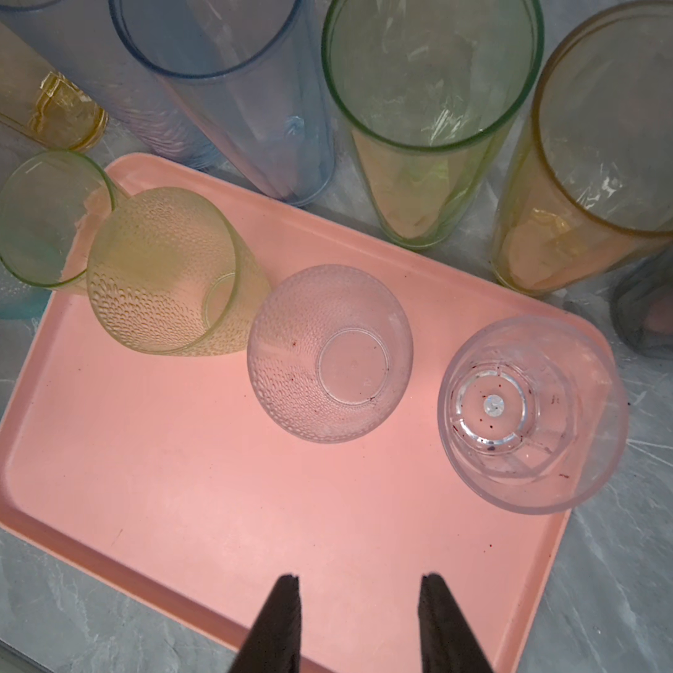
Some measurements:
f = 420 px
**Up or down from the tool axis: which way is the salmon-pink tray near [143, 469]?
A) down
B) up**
A

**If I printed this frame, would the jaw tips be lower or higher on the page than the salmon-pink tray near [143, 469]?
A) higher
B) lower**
B

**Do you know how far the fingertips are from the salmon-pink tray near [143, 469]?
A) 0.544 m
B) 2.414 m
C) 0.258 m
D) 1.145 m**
C

